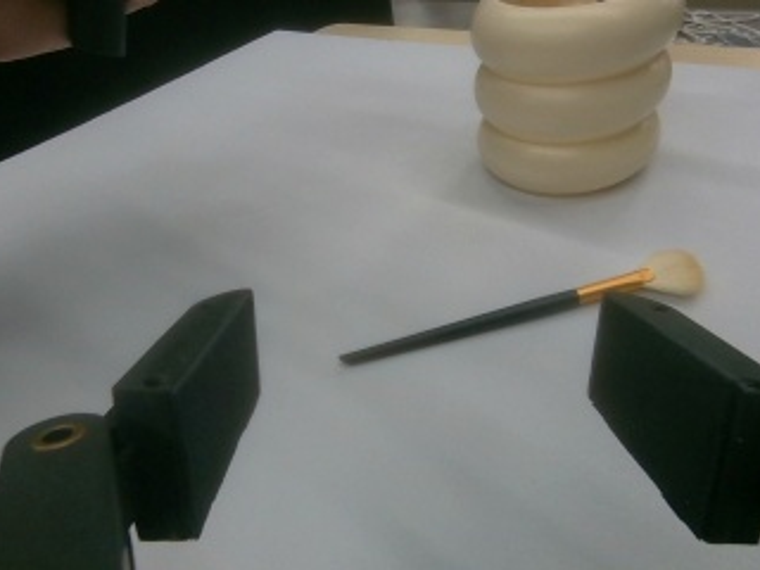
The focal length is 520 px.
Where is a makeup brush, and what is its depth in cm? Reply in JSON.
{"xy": [668, 274], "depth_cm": 22.7}
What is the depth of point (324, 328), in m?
0.253
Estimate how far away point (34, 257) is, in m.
0.353
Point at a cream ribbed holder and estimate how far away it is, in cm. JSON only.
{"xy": [575, 70], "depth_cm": 24.2}
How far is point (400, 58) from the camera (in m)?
0.505
